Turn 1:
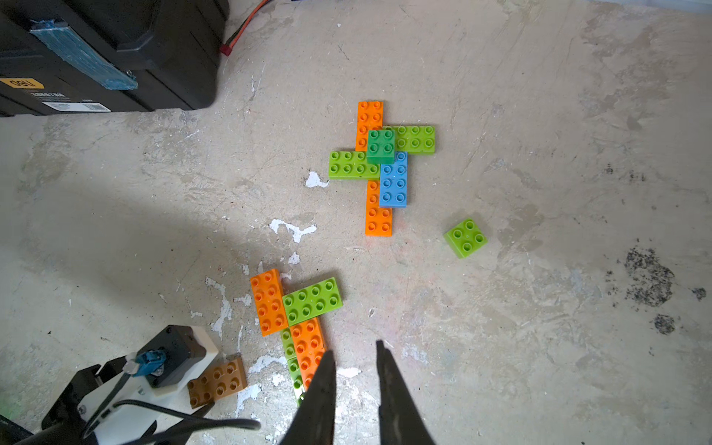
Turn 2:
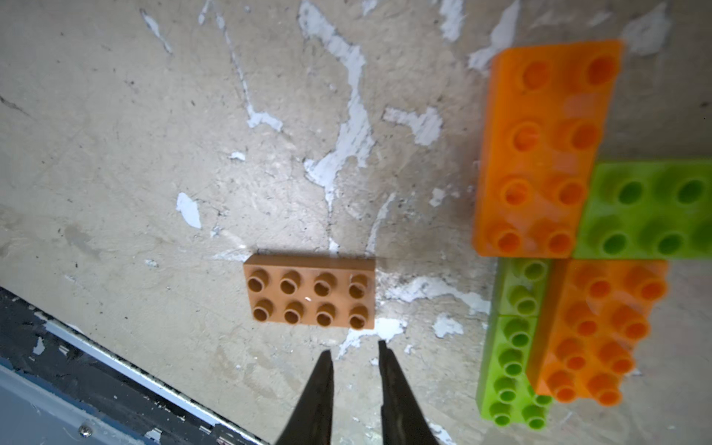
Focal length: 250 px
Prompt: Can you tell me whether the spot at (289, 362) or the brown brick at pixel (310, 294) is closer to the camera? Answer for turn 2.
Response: The brown brick at pixel (310, 294)

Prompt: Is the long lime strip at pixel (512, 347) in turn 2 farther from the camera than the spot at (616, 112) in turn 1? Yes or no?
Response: No

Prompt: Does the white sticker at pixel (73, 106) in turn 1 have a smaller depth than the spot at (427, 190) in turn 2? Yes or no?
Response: No

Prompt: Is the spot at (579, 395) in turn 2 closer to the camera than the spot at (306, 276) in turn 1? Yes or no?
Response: Yes

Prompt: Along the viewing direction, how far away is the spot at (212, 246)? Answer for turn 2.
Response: 131 mm

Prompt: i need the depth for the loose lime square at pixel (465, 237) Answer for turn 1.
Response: 276 mm

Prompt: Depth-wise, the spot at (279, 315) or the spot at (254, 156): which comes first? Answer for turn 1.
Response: The spot at (279, 315)

